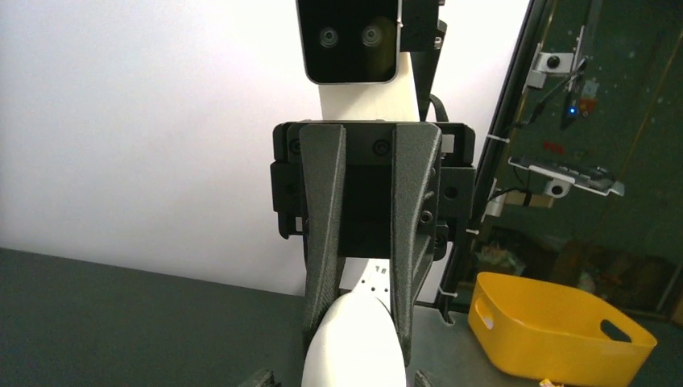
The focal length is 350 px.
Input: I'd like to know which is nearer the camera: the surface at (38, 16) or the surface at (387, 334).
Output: The surface at (387, 334)
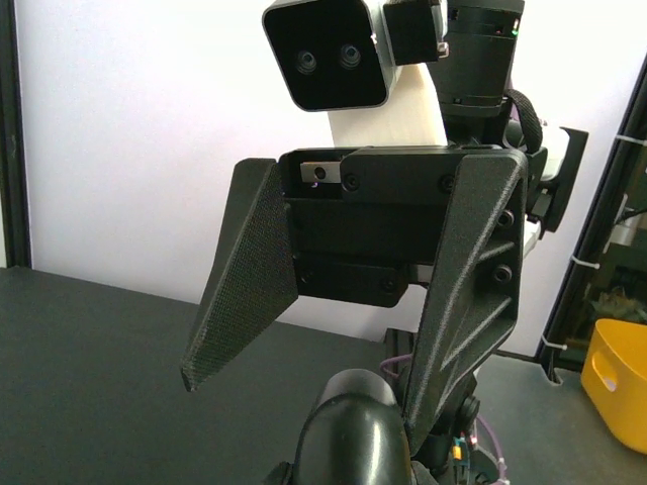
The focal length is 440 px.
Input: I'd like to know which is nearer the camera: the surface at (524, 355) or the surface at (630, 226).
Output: The surface at (630, 226)
